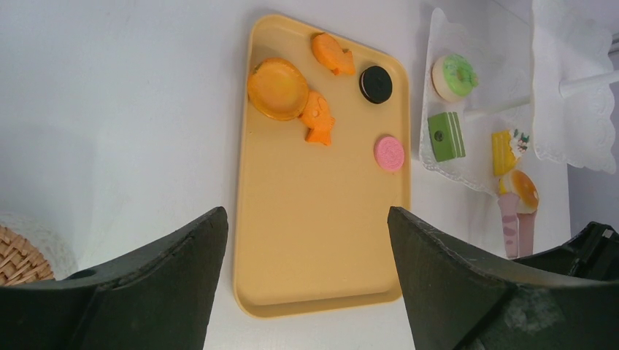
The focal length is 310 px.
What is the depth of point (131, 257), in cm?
8.8
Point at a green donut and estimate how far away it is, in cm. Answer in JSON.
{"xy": [460, 76], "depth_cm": 45.4}
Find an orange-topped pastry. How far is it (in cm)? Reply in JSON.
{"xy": [317, 118], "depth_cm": 33.7}
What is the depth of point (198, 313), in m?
0.110
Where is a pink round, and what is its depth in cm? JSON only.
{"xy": [390, 154], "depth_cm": 39.7}
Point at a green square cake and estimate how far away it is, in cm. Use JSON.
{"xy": [445, 133], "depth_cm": 42.7}
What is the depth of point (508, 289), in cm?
6.0
